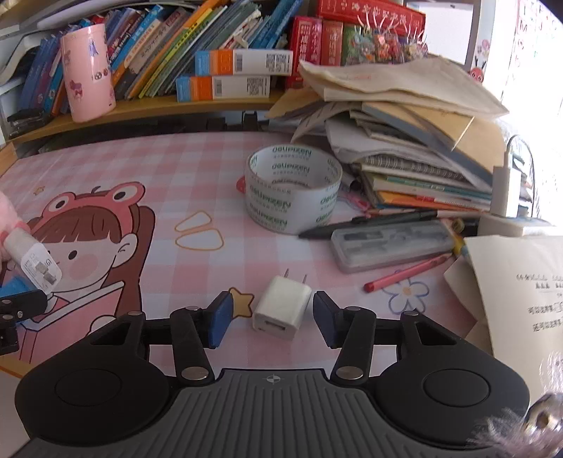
Of point (333, 89) and point (135, 283), the one sitting further away is point (333, 89).
Point (113, 356) lies at roughly 0.056 m from the camera.
Relative to the camera, point (181, 253) sits at a depth of 0.192 m.
Along the camera's viewing axis, point (202, 254) is 0.193 m out.
